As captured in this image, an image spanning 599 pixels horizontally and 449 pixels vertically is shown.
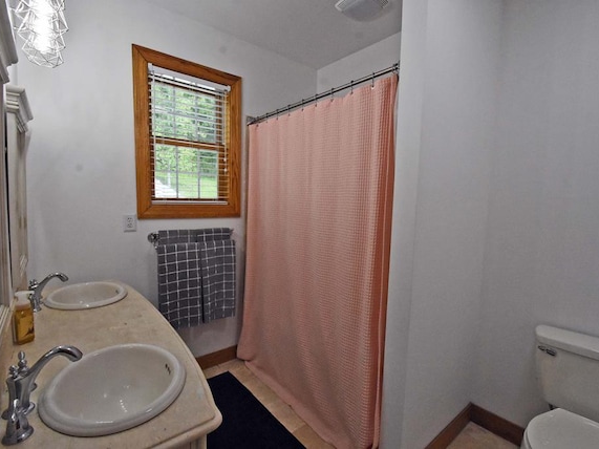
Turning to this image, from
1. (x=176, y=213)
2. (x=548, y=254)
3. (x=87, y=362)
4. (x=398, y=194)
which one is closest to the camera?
(x=87, y=362)

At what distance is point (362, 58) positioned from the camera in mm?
2409

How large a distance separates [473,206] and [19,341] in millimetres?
2116

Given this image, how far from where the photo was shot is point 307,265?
5.95ft

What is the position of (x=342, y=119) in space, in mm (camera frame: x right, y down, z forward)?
(229, -560, 1552)

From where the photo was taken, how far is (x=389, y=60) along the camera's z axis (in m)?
2.24

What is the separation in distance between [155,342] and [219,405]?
107 centimetres

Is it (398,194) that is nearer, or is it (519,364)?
(398,194)

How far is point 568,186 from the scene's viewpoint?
145cm

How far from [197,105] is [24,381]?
1887 mm

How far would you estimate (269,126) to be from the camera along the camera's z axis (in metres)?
2.10

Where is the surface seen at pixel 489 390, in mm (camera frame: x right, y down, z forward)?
(1145, 1001, 1748)

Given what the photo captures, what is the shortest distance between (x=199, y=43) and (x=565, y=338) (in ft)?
9.11

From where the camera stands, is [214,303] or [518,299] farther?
[214,303]

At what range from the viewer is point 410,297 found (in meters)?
1.28

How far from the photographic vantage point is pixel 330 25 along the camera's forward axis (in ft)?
6.77

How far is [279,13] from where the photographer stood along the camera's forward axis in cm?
192

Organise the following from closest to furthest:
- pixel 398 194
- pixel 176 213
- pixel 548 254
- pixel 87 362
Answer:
pixel 87 362, pixel 398 194, pixel 548 254, pixel 176 213

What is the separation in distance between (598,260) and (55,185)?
2.81 meters

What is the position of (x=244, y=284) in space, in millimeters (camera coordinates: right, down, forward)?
(-448, 497, 2428)

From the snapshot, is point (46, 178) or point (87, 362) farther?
point (46, 178)

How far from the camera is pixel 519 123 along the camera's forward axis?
62.7 inches

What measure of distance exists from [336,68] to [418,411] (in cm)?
261
